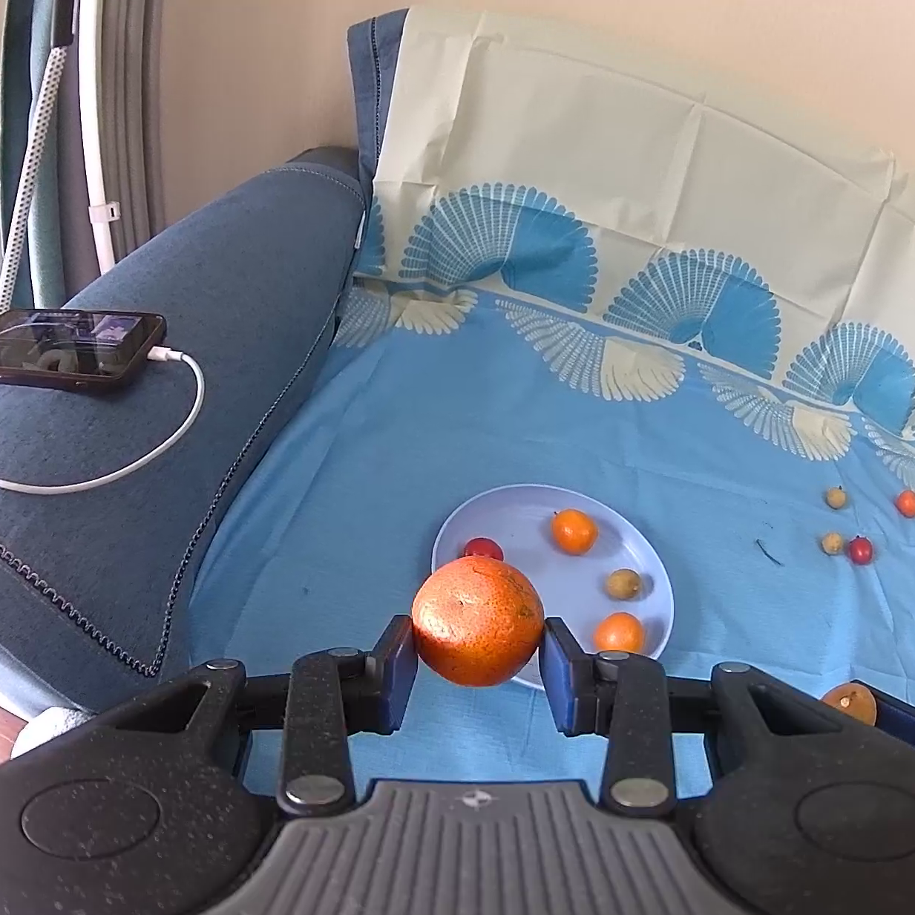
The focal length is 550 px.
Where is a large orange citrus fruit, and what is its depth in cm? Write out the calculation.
Location: (478, 614)
Edge pixels: (437, 672), (515, 569)
Apparent size = √((515 - 437)² + (672 - 569)²) = 129 px
True size ≈ 3.3 cm
Depth = focal length · true size / apparent size = 550 · 3.3 / 129 = 14.1 cm
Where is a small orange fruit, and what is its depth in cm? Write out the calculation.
Location: (572, 527)
Edge pixels: (555, 513), (590, 548)
Apparent size = √((590 - 555)² + (548 - 513)²) = 49 px
True size ≈ 4.0 cm
Depth = focal length · true size / apparent size = 550 · 4.0 / 49 = 44.9 cm
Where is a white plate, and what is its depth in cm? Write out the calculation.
Location: (515, 517)
Edge pixels: (459, 506), (672, 618)
Apparent size = √((672 - 459)² + (618 - 506)²) = 241 px
True size ≈ 19.1 cm
Depth = focal length · true size / apparent size = 550 · 19.1 / 241 = 43.6 cm
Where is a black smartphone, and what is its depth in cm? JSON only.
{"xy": [73, 349], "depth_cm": 26.8}
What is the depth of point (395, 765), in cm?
31.3
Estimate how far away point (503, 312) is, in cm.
65.9
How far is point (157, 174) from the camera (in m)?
0.748
